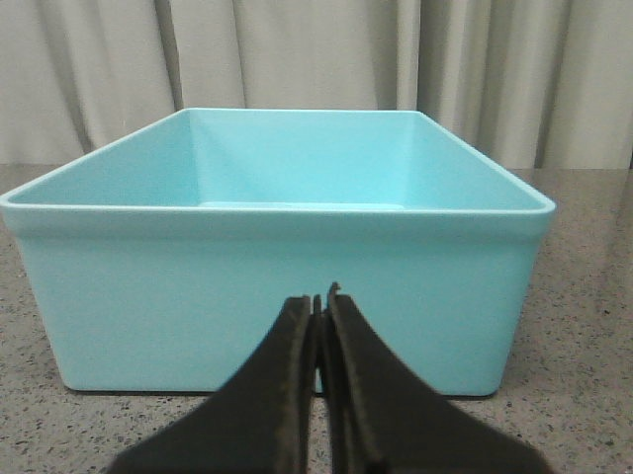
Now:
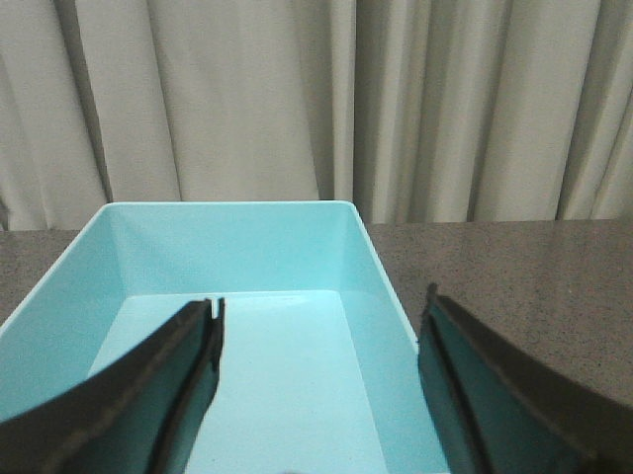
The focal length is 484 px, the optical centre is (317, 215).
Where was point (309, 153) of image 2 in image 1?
[373, 94]
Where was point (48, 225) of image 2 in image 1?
hidden
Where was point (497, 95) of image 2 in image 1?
[566, 36]
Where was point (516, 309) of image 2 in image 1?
[591, 224]
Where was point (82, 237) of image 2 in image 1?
[167, 122]
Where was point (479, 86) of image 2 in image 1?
[548, 23]
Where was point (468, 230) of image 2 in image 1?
[536, 173]
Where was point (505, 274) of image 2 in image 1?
[578, 201]
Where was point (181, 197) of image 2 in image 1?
hidden
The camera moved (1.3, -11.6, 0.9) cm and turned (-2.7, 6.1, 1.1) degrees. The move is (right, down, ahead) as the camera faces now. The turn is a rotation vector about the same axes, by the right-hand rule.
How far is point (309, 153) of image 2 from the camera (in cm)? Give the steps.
Match in image 1: (373, 94)
Lens distortion: small
Corrected for the turn = (373, 94) rotated by (2.7, -6.1, -1.1) degrees = (319, 70)
Parallax in y = 70 - 153 = -83 px
Pixels from centre = 70 - 215 = -145 px
Depth = (focal length × move down - pixels from centre × move ahead) / parallax = (484 × (-11.6) - (-145) × 0.9) / (-83) = (-5614.4 - (-130.5)) / (-83) = -5483.9 / (-83) = 66.1 cm
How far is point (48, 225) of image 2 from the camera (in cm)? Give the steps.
Match in image 1: hidden, so can't triangulate
Depth by eye ≈ 64.4 cm
